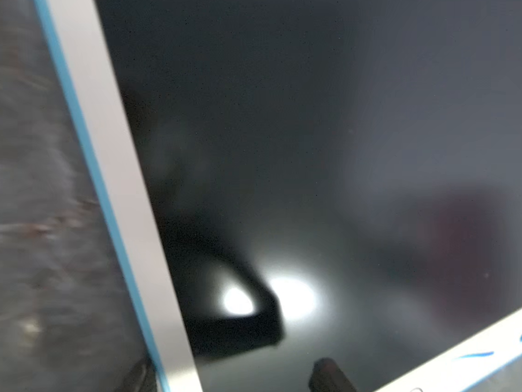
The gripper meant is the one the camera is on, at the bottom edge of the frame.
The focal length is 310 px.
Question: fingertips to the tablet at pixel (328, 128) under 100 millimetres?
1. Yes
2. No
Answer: 1.

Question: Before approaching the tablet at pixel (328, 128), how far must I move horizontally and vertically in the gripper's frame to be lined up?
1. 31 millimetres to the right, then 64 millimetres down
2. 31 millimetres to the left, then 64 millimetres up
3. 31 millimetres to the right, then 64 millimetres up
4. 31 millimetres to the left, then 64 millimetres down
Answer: 3.

